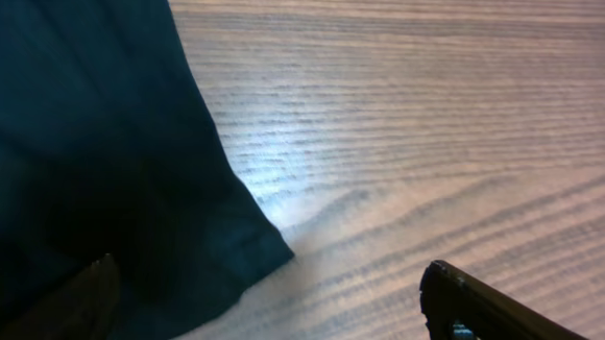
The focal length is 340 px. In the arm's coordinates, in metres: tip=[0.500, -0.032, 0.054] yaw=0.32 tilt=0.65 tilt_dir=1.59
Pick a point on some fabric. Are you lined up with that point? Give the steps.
Fabric: pixel (85, 172)
Where the gripper would land if lowered straight down: (242, 249)
Error right in the picture ≈ -0.066 m
Error up in the picture ≈ 0.032 m
Picture right, in the arm's axes = (cos(yaw), sin(yaw)) = (cos(0.32), sin(0.32)) = (0.949, 0.315)
Picture up, in the arm's axes = (-sin(yaw), cos(yaw)) = (-0.315, 0.949)
Move = error right × picture right + error up × picture up = -0.066 × (0.949, 0.315) + 0.032 × (-0.315, 0.949) = (-0.073, 0.010) m
New position = tip + move = (0.500, -0.032) + (-0.073, 0.010) = (0.427, -0.022) m
Distance to move = √((-0.073)² + 0.010²) = 0.074 m
Lined up (within 0.02 m)? 0.074 ≥ 0.02, so no
